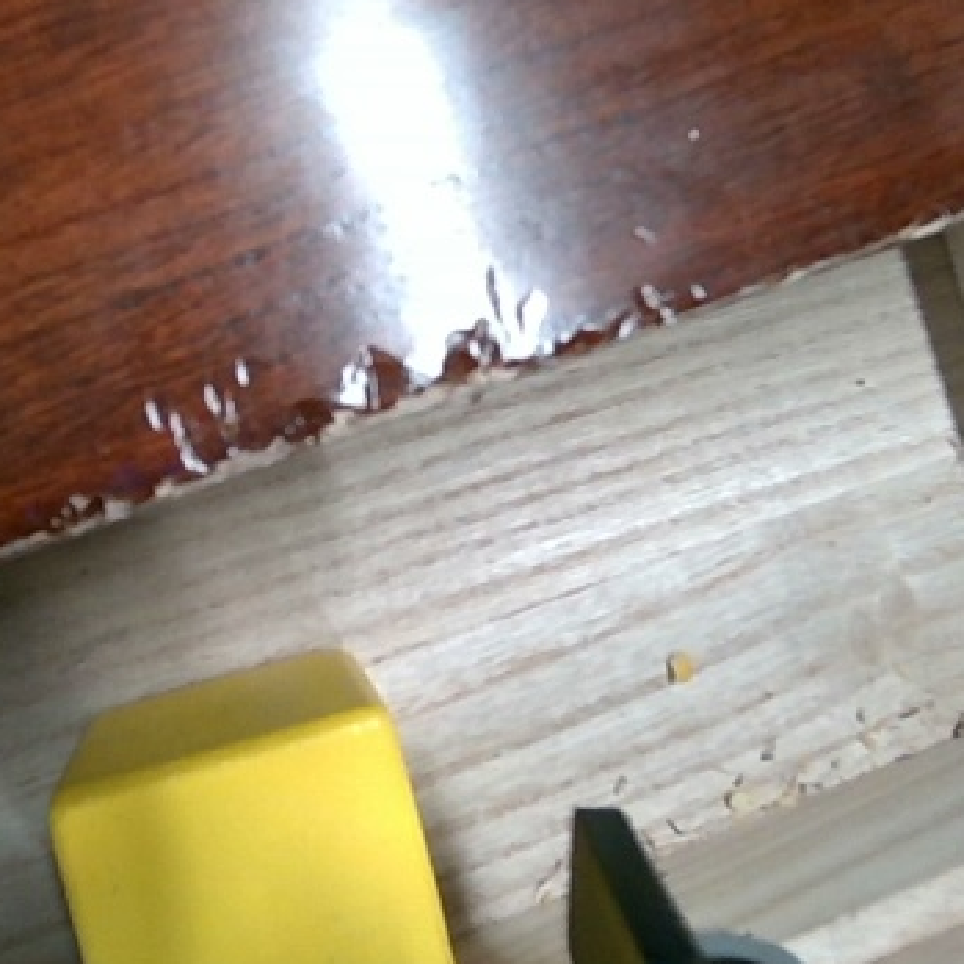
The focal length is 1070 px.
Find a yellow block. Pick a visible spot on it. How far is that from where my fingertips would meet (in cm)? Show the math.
Where the fingertips would meet: at (270, 835), depth ≈ 16.4 cm
Yellow block: at (238, 843), depth ≈ 14.6 cm
Ahead = object depth - fingertip depth = 14.6 - 16.4 = -1.8 cm
Right of the fingertips ≈ -0.3 cm
Down from the fingertips ≈ -0.5 cm
Straight-line distance = √(ahead² + right² + down²) = √((-1.8)² + (-0.3)² + (-0.5)²) = 1.9 cm
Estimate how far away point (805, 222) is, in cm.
11.6
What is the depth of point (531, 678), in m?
0.201
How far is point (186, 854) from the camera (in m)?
0.145
